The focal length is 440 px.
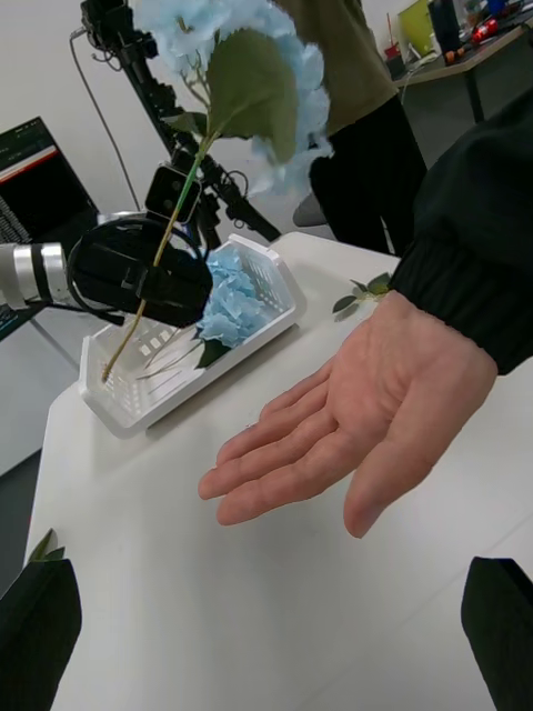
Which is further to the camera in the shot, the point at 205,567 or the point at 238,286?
the point at 238,286

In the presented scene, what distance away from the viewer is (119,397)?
74.3 centimetres

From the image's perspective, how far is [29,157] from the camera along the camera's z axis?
1.876m

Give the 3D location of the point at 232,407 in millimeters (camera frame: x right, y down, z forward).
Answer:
(-41, 72, 633)

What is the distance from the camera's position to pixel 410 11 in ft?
6.469

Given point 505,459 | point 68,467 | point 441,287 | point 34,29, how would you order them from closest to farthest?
point 441,287
point 505,459
point 68,467
point 34,29

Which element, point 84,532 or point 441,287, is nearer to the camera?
point 441,287

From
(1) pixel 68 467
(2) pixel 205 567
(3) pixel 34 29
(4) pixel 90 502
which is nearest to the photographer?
(2) pixel 205 567

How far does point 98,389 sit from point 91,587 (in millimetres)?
287

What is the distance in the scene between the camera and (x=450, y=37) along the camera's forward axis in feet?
5.783

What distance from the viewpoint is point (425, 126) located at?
7.887ft

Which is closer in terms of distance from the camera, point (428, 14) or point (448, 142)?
point (428, 14)

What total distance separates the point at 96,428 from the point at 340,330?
48.4 cm

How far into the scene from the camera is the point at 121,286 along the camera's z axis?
37.2 centimetres

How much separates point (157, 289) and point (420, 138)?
256.0cm

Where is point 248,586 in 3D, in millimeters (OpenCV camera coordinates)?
(-12, 211, 399)

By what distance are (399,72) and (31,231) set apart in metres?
1.878

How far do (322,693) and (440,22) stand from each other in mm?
2256

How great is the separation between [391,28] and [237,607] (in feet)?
8.391

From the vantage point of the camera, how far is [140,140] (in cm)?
199.5

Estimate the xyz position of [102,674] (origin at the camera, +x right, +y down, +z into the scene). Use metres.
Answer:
(-0.148, 0.298, 0.405)

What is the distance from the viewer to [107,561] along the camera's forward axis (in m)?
0.518

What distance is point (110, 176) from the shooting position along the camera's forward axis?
2.057 meters
